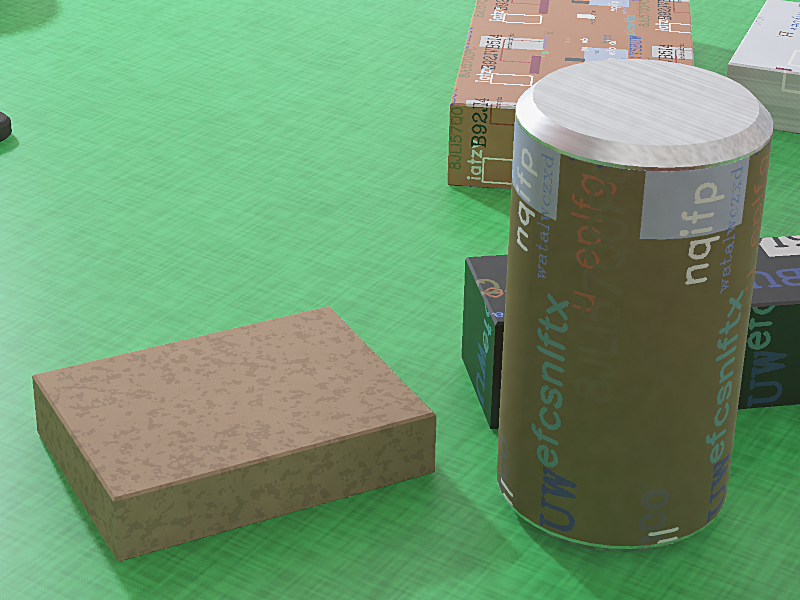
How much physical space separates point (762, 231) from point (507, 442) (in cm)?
21.1

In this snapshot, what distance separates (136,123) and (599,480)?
33.9cm

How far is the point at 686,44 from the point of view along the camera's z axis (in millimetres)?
740

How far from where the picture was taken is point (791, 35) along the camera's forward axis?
30.47 inches

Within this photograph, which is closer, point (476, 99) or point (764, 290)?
point (764, 290)

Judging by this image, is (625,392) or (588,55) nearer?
(625,392)

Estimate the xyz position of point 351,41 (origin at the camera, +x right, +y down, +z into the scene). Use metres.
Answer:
(-0.023, -0.121, 0.835)

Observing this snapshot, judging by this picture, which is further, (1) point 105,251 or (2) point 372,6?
(2) point 372,6

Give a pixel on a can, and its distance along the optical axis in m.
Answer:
[628,299], 0.448 m

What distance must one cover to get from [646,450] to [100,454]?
14.9 cm

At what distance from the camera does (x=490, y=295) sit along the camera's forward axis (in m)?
0.54

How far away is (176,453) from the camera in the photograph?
49.1 cm

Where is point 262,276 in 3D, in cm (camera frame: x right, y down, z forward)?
(-4.9, -0.8, 62.8)

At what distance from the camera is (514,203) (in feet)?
1.53

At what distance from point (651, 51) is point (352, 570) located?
327 millimetres

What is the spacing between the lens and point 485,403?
0.55 meters

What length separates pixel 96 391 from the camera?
519 millimetres

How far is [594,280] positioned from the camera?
0.45m
